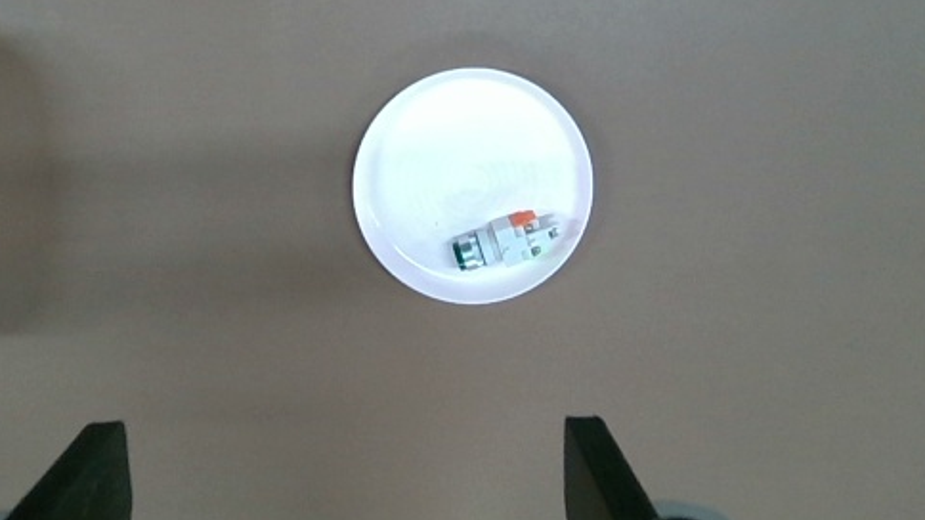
Q: Going 330 mm along the direction the fingers point: short of the pink plate located at (x=450, y=153) still?
A: Yep.
Q: Checking alignment with the pink plate located at (x=450, y=153): does the arm go left or right? Reply in plain English.
A: The pink plate located at (x=450, y=153) is positioned to the gripper's right.
Q: In the wrist cam view, is the pink plate located at (x=450, y=153) up or down from where the gripper points, and by how much? Reply in plain English.
A: Viewed through the wrist-mounted camera, the pink plate located at (x=450, y=153) is displaced vertically from the gripper's boresight by 19 mm up.
